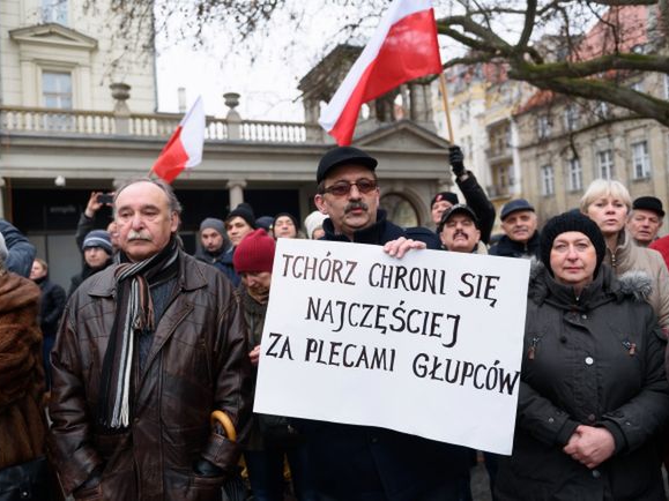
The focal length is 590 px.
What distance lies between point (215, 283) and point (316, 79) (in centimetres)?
990

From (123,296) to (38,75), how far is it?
22.1m

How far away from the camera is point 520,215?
188 inches

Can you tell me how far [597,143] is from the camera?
41.3 m

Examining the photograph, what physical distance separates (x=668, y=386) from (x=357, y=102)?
2373 mm

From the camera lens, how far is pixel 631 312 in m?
2.65

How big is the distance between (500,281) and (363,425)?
0.83 m

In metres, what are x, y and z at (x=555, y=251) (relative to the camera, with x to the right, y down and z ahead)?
(1.02, 0.00, 2.76)

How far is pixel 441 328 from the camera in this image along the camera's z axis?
2507mm

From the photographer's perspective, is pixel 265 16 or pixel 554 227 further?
pixel 265 16

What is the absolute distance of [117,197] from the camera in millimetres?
2700

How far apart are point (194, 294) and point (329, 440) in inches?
34.9

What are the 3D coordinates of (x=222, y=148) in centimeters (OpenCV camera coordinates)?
(-384, -350, 2029)

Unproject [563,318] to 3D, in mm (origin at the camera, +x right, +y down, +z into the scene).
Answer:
(1020, 301, 2654)

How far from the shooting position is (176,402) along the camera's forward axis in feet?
8.12

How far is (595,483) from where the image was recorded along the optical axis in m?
2.50

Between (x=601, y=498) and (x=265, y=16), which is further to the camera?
(x=265, y=16)

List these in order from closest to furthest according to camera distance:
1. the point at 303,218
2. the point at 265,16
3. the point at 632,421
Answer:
the point at 632,421, the point at 265,16, the point at 303,218

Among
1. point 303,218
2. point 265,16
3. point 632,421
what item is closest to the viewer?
point 632,421

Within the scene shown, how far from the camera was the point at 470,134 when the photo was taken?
58.5 metres

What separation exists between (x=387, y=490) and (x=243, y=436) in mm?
657

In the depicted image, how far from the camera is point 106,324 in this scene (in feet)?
8.35
